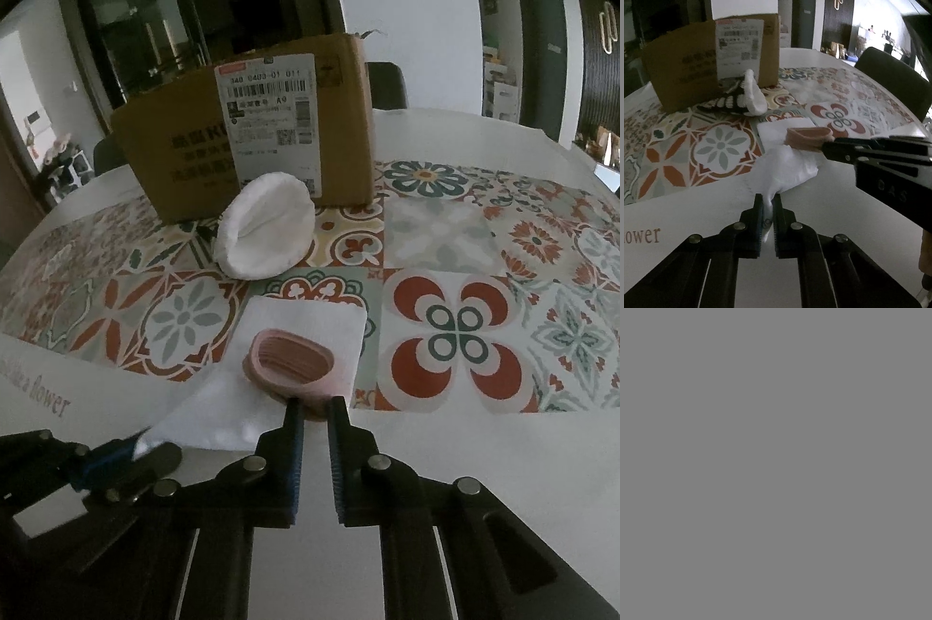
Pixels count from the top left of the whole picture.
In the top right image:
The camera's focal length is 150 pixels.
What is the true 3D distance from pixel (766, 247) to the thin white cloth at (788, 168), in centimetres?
7.6 centimetres

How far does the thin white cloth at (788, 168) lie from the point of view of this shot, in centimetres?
13.7 centimetres

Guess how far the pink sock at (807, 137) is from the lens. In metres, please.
0.147 metres

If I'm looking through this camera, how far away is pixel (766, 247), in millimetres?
107 millimetres

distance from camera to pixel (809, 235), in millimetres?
68 millimetres

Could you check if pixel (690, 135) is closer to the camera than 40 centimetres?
yes

